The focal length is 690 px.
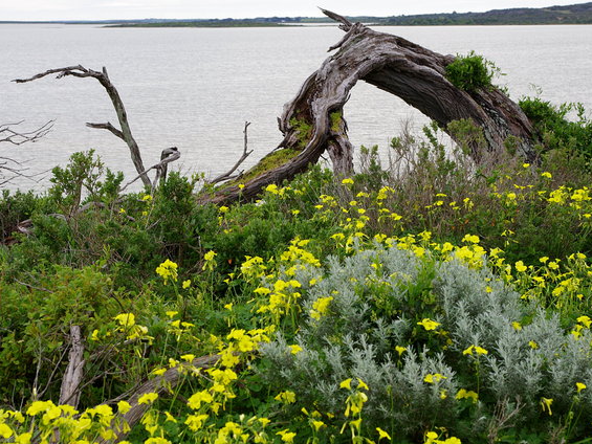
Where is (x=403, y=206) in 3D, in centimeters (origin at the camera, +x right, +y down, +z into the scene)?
(114, -16, 724)

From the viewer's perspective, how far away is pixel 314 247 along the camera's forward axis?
19.0ft

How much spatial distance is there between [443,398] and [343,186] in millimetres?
4988

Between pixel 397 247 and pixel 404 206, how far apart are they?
97.6 inches

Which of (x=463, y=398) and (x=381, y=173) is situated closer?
(x=463, y=398)

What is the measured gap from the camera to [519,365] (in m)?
3.44

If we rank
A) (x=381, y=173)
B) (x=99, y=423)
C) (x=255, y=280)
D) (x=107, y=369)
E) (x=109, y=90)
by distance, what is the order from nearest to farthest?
1. (x=99, y=423)
2. (x=107, y=369)
3. (x=255, y=280)
4. (x=381, y=173)
5. (x=109, y=90)

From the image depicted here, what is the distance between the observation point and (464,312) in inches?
147

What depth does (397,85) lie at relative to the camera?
36.1ft

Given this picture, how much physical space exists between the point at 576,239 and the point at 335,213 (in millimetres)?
2440

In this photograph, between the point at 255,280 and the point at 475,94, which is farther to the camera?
the point at 475,94

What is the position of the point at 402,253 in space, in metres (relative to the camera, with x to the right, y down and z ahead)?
(0.69, 0.21, 4.45)

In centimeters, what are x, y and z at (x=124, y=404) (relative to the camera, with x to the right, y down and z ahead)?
(-73, 78, 293)

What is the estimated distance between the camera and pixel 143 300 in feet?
15.7

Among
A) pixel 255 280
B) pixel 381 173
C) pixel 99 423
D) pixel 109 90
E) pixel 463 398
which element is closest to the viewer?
pixel 99 423

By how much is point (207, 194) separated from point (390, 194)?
259 centimetres

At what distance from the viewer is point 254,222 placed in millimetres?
6323

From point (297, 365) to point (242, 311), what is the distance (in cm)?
163

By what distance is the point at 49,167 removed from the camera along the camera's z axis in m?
20.0

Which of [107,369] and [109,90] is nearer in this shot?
[107,369]

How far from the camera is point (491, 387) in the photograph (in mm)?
3413

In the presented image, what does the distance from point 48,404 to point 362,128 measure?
77.9ft

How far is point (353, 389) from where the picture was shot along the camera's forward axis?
350 centimetres
